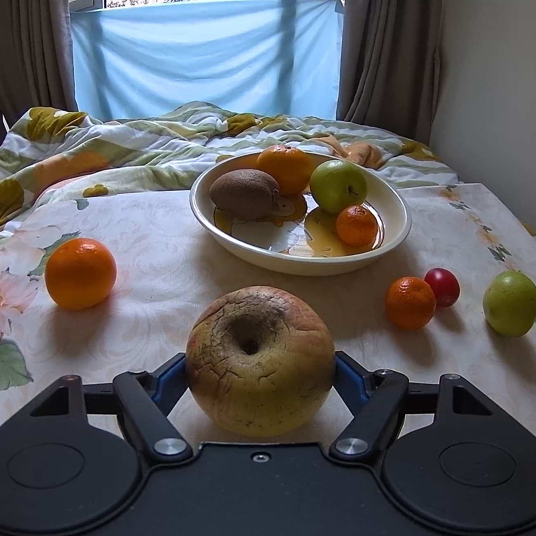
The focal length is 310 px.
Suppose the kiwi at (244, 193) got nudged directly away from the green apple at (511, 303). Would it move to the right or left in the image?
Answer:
Left.
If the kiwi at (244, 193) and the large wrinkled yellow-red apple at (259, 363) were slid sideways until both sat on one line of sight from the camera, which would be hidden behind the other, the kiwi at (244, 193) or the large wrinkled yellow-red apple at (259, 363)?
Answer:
The kiwi.
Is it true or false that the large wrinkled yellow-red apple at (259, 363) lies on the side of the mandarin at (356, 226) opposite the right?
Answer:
True.
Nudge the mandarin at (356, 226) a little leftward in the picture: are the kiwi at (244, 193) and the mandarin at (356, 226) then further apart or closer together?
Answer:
Closer together.
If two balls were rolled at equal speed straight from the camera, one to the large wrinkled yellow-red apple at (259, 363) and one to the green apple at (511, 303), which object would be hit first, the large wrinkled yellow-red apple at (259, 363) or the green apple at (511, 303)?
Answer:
The large wrinkled yellow-red apple.
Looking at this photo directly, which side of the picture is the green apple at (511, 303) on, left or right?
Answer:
Right.
